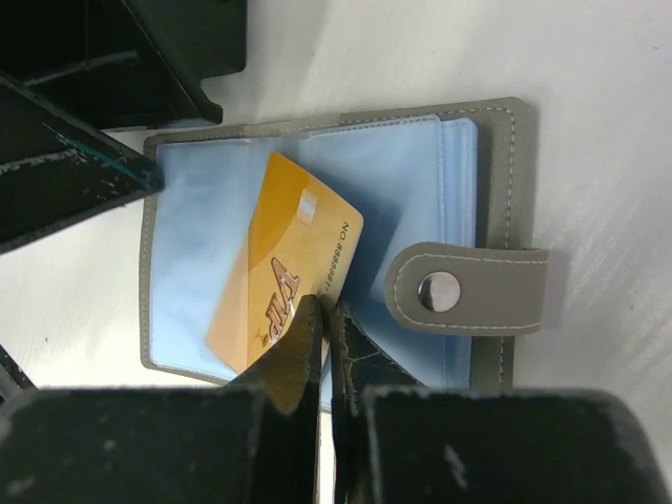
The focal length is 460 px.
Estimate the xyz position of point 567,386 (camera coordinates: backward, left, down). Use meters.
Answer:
(-0.125, -0.064, 0.037)

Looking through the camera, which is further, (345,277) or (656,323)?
(345,277)

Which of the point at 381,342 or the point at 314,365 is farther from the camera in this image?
the point at 381,342

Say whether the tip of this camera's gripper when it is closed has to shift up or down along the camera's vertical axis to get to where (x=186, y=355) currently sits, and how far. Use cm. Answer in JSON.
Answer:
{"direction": "down", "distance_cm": 2.7}

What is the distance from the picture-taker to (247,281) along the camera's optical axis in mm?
173

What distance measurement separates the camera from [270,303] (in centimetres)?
16.3

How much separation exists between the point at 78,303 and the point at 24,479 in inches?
9.22

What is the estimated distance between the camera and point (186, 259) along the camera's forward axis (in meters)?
0.19

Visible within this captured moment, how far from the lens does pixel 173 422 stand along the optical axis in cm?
3.2

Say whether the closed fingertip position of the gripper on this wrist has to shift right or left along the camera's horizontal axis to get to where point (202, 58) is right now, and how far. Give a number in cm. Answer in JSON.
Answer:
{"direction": "left", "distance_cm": 3.9}

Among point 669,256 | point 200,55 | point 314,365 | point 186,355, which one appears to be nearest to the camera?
point 314,365

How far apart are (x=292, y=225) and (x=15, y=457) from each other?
0.12 metres

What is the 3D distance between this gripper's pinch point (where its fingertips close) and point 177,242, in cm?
7.9

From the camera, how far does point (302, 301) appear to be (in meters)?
0.14

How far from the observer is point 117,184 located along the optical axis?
0.17 meters

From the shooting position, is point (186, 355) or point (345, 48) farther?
point (186, 355)

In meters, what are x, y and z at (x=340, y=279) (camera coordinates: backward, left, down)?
(-0.142, -0.001, 0.009)

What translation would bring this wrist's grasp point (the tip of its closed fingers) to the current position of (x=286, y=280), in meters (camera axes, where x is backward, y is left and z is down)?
(-0.008, 0.015, -0.007)

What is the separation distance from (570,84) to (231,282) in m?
0.13

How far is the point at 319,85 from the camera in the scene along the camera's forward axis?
0.519 ft

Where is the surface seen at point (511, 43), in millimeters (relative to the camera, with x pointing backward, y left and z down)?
(-127, -49, -58)

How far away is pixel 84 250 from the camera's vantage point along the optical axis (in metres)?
0.23

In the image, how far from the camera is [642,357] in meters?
0.12

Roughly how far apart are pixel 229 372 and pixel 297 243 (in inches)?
2.64

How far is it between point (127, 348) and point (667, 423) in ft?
0.69

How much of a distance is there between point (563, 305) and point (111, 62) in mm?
159

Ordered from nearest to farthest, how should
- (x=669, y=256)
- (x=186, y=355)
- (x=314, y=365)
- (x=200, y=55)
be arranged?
(x=314, y=365) < (x=669, y=256) < (x=200, y=55) < (x=186, y=355)
